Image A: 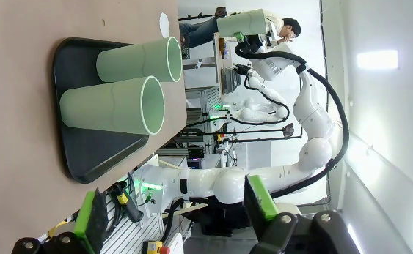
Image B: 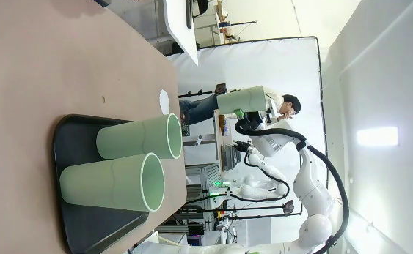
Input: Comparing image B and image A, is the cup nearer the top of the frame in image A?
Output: yes
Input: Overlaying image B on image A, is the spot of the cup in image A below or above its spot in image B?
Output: above
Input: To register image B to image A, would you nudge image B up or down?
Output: up
